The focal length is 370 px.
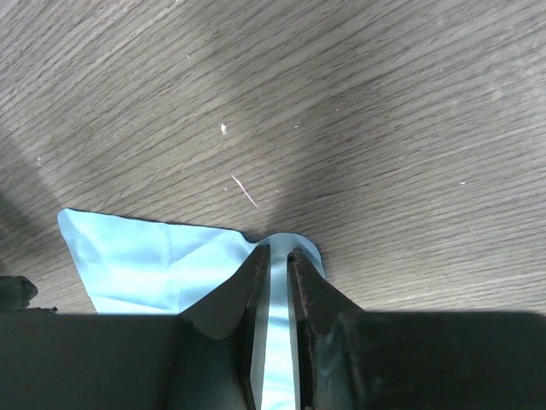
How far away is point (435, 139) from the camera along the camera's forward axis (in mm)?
110

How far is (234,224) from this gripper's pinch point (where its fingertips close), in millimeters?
21

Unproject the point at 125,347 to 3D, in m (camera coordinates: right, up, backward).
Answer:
(-0.013, -0.012, -0.032)

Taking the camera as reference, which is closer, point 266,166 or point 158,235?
point 266,166

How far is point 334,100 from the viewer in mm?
114

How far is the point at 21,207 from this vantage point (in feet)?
0.610

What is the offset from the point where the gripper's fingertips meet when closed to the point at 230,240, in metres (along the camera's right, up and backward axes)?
(-0.019, 0.005, -0.006)

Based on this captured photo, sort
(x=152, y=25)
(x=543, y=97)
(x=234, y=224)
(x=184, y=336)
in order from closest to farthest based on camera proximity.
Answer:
(x=184, y=336), (x=543, y=97), (x=152, y=25), (x=234, y=224)

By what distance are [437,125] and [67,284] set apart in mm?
204

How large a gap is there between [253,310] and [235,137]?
0.065 m

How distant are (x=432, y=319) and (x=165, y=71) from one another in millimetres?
119

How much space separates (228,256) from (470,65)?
11.3 centimetres

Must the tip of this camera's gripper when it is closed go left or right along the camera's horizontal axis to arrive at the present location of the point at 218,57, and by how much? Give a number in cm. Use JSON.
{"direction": "left", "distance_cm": 1.9}

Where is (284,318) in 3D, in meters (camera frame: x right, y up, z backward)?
(0.005, -0.053, -0.171)

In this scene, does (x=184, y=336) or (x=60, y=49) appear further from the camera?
(x=60, y=49)

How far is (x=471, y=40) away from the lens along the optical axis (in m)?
0.095

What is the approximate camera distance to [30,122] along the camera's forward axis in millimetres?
156

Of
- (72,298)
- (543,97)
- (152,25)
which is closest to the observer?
(543,97)

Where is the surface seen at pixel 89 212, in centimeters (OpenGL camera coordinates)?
(-8.5, -0.3, -17.3)

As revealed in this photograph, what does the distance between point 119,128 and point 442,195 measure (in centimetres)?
12.0

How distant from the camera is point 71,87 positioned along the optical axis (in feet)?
0.460

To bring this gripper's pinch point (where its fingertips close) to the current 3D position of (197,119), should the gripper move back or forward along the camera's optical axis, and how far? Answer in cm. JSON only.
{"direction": "back", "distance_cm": 1.8}

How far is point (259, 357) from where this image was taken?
11.1 centimetres

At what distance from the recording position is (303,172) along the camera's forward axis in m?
0.130

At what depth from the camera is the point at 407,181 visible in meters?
0.120

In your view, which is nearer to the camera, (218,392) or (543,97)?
(218,392)

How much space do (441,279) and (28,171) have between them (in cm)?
18.3
